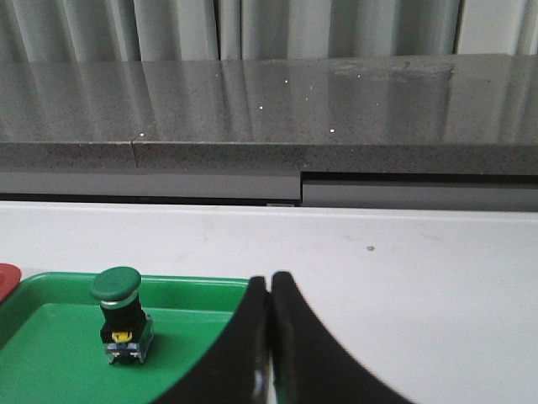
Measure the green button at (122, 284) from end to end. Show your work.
Physical span ≈ 3.6 cm
Endpoints: (92, 284), (139, 284)
Apparent span = 139 − 92 = 47 px
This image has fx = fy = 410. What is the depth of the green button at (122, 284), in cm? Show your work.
Distance from the camera = focal length × physical span / apparent span = 410 × 3.6 / 47 = 31.4 cm
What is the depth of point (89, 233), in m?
0.54
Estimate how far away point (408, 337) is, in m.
0.36
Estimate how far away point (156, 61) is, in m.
1.05
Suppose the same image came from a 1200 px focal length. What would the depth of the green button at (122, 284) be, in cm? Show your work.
Distance from the camera = focal length × physical span / apparent span = 1200 × 3.6 / 47 = 91.9 cm
